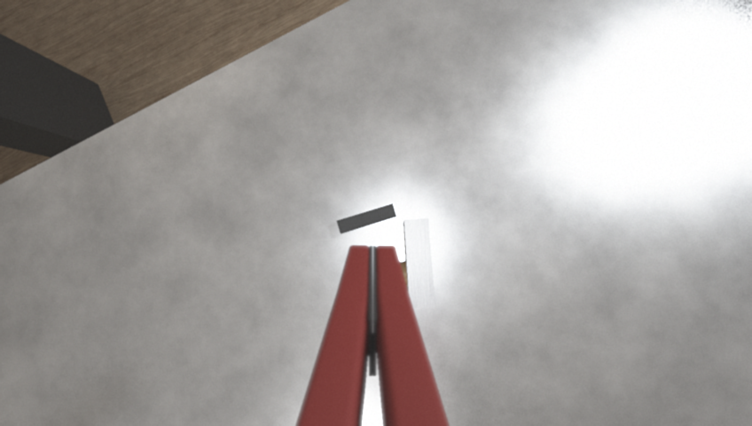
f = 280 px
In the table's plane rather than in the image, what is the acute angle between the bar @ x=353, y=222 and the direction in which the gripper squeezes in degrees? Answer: 17°
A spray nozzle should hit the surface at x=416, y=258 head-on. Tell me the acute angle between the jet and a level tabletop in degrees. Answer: 90°
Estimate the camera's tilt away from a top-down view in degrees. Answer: 7°
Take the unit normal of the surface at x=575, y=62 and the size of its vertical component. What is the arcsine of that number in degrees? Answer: 90°
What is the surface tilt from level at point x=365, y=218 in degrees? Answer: 0°
